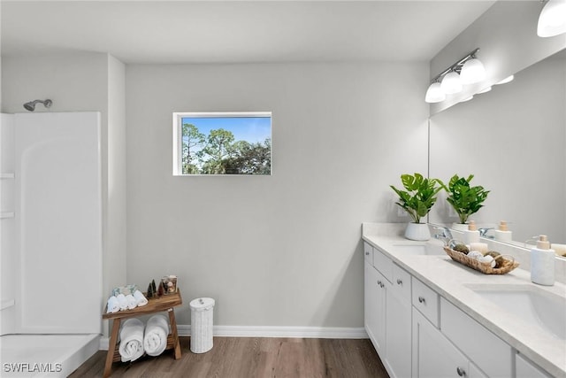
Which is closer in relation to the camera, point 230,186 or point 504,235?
point 504,235

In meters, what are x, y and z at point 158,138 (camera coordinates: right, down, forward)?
(-1.13, -0.46, 2.56)

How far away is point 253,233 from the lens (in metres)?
2.55

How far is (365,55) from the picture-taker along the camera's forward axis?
7.78ft

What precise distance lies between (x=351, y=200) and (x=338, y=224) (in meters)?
0.24

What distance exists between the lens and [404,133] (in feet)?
8.16

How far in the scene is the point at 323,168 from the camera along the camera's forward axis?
99.0 inches

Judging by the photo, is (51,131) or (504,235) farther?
(51,131)

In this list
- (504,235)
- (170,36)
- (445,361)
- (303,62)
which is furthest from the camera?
(303,62)

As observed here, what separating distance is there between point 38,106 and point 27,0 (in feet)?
3.23

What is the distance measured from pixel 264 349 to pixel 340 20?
2546 millimetres

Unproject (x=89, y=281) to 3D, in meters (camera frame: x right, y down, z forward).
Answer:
(-1.60, 0.76, 2.33)

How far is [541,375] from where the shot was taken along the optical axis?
2.49 ft

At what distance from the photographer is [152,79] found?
8.39ft

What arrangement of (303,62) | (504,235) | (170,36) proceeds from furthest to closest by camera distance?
1. (303,62)
2. (170,36)
3. (504,235)

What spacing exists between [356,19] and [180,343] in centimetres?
285

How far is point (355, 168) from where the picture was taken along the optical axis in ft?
8.21

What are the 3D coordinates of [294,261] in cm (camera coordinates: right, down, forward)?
(11, 65, 253)

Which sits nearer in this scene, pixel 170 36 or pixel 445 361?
pixel 445 361

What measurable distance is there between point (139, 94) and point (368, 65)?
2.08 meters

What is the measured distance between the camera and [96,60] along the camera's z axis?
235 cm

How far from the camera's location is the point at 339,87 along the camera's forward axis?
2.51 metres

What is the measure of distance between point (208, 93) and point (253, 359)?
227 centimetres
